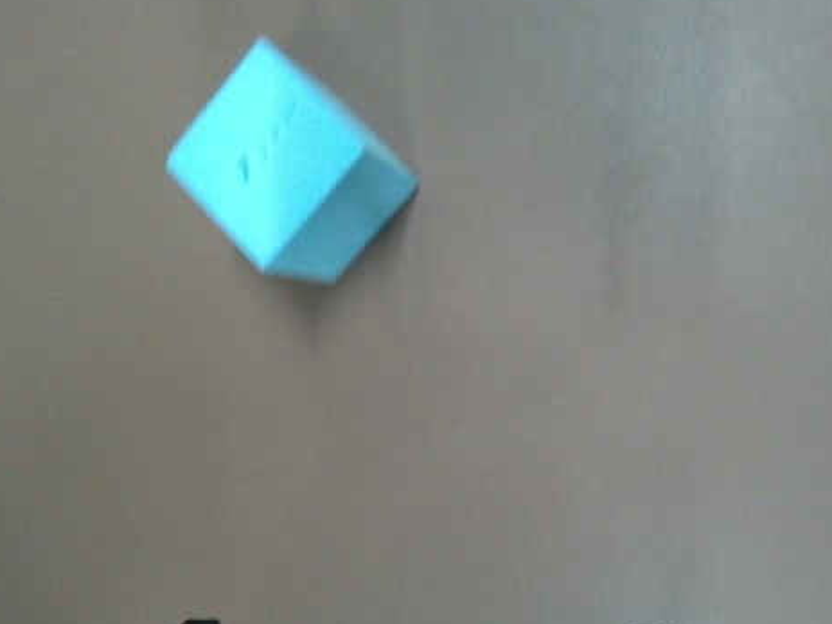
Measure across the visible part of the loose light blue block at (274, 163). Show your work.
Real span ≈ 8.2 cm
Edges: (207, 104), (367, 244)
Span in the image = sqrt((367 - 207)^2 + (244 - 104)^2) = 213 px
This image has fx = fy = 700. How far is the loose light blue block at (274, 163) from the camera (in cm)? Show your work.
Distance from the camera = focal length * real span / span in the image = 700 * 8.2 / 213 = 26.9 cm
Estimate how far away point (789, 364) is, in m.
0.278
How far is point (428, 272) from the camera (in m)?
0.307
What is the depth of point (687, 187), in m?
0.280
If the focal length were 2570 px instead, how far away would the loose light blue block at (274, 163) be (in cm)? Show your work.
Distance from the camera = focal length * real span / span in the image = 2570 * 8.2 / 213 = 98.9 cm
